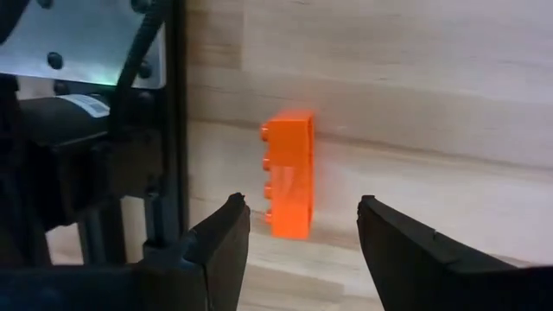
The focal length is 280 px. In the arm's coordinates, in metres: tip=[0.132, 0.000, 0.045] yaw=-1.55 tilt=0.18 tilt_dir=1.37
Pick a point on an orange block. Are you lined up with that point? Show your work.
Orange block: pixel (287, 132)
Where the gripper would land: (310, 177)
Error right in the picture ≈ -0.012 m
Error up in the picture ≈ 0.022 m
Picture right, in the arm's axes = (cos(yaw), sin(yaw)) = (cos(-1.55), sin(-1.55)) = (0.021, -1.000)
Picture up, in the arm's axes = (-sin(yaw), cos(yaw)) = (1.000, 0.021)
Move = error right × picture right + error up × picture up = -0.012 × (0.021, -1.000) + 0.022 × (1.000, 0.021) = (0.022, 0.012) m
New position = tip + move = (0.132, 0.000) + (0.022, 0.012) = (0.154, 0.012) m
Length of the move = √(0.022² + 0.012²) = 0.025 m
Lined up (within 0.02 m)? 0.025 ≥ 0.02, so no
